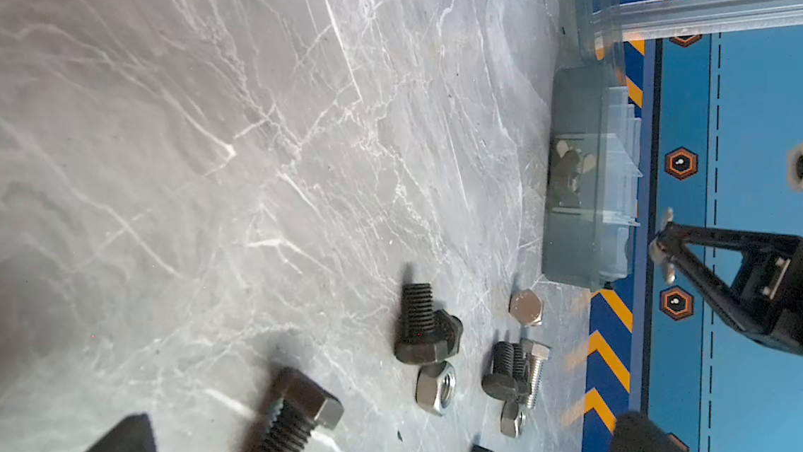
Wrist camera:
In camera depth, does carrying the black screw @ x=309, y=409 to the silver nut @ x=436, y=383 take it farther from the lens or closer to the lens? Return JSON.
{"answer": "farther"}
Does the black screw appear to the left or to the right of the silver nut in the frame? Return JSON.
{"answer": "left"}
